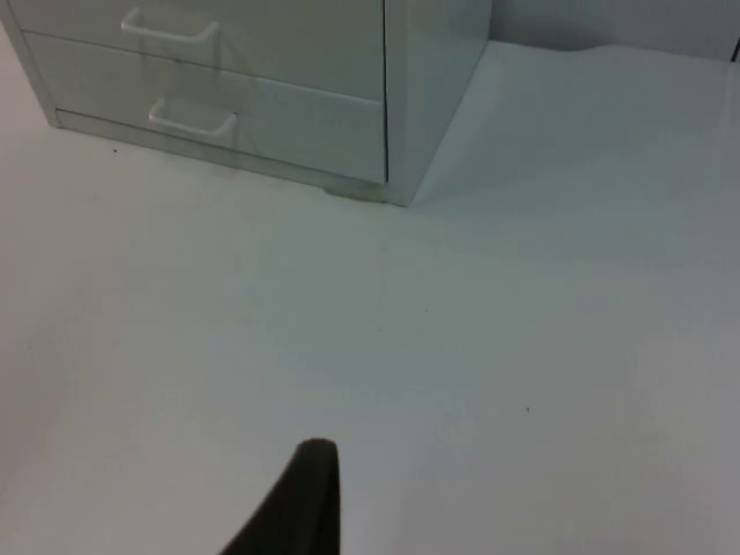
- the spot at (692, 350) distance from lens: 0.470 metres
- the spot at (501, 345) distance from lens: 0.477 metres
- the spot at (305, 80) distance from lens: 0.509 metres
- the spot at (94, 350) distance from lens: 0.487 metres
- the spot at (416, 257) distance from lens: 0.534 metres
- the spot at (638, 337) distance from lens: 0.479 metres
